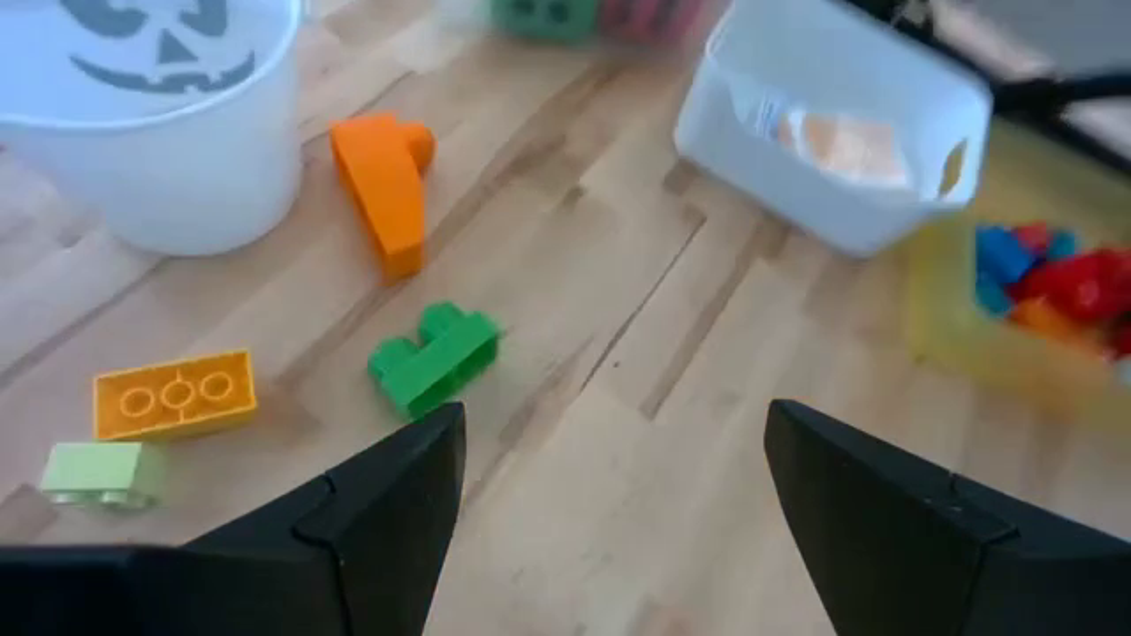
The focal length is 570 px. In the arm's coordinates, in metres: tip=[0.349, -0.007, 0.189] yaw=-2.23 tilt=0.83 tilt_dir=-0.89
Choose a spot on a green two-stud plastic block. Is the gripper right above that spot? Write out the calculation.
Green two-stud plastic block: pixel (421, 371)
Going straight down, the gripper lands at: (497, 534)
Error right in the image ≈ -0.045 m
Error up in the image ≈ 0.073 m
Image right, in the arm's axes = (cos(yaw), sin(yaw)) = (cos(-2.23), sin(-2.23)) = (-0.612, -0.790)
Image up, in the arm's axes = (-sin(yaw), cos(yaw)) = (0.790, -0.612)
Move = error right × image right + error up × image up = -0.045 × (-0.612, -0.790) + 0.073 × (0.790, -0.612) = (0.085, -0.009) m
Goal = tip + move = (0.349, -0.007) + (0.085, -0.009) = (0.434, -0.016) m
Length of the move = √(0.085² + (-0.009)²) = 0.085 m
Lined up (within 0.02 m)? 0.085 ≥ 0.02, so no
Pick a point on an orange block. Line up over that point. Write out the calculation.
Orange block: pixel (382, 147)
Going straight down, the gripper lands at: (497, 534)
Error right in the image ≈ -0.082 m
Error up in the image ≈ 0.209 m
Image right, in the arm's axes = (cos(yaw), sin(yaw)) = (cos(-2.23), sin(-2.23)) = (-0.612, -0.790)
Image up, in the arm's axes = (-sin(yaw), cos(yaw)) = (0.790, -0.612)
Move = error right × image right + error up × image up = -0.082 × (-0.612, -0.790) + 0.209 × (0.790, -0.612) = (0.215, -0.063) m
Goal = tip + move = (0.349, -0.007) + (0.215, -0.063) = (0.564, -0.070) m
Length of the move = √(0.215² + (-0.063)²) = 0.224 m
Lined up to begin with (within 0.02 m)? 0.224 ≥ 0.02, so no
